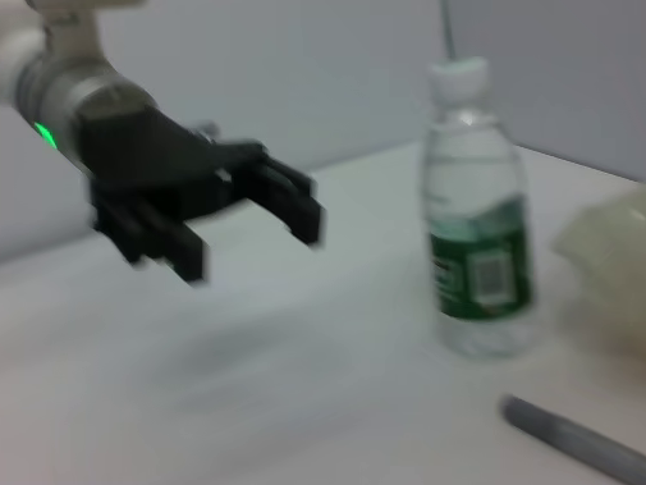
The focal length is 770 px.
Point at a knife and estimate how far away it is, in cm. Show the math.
Position in the image: (595, 449)
Edge pixels: (592, 467), (606, 437)
Span in pixels = √((606 − 592)² + (467 − 437)²) = 33 px
Physical span ≈ 1.5 cm
Depth = focal length × physical span / span in pixels = 770 × 1.5 / 33 = 35.0 cm
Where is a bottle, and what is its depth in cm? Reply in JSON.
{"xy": [476, 239], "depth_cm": 43.4}
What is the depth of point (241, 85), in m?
0.853
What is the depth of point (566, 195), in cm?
68.1
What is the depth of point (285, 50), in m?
0.855
